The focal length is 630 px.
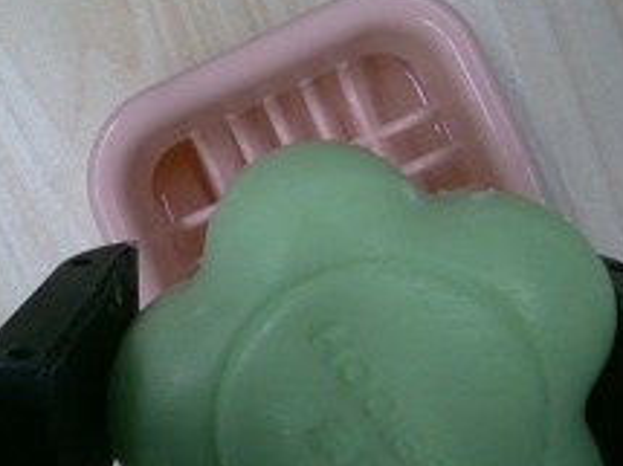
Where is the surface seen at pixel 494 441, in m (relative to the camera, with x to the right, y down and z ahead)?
(0.020, 0.023, 0.069)

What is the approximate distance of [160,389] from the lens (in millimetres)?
71

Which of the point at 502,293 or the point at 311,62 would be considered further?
the point at 311,62

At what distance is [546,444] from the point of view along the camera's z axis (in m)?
0.073

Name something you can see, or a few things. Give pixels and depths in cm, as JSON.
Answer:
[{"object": "pink soap dish", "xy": [314, 108], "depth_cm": 14.8}]

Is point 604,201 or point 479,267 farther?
point 604,201

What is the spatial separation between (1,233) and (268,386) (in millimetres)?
121

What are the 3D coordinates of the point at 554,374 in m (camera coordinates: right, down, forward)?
(0.027, 0.016, 0.073)

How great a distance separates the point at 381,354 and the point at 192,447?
0.93 inches

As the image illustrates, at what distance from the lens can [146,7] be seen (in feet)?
0.518

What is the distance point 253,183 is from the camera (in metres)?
0.073

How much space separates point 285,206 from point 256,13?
0.333 ft

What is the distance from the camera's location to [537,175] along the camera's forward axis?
12.6cm

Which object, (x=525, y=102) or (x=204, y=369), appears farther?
(x=525, y=102)

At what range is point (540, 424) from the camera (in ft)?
0.233

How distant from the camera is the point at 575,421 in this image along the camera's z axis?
76 mm

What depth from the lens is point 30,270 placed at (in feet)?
0.526
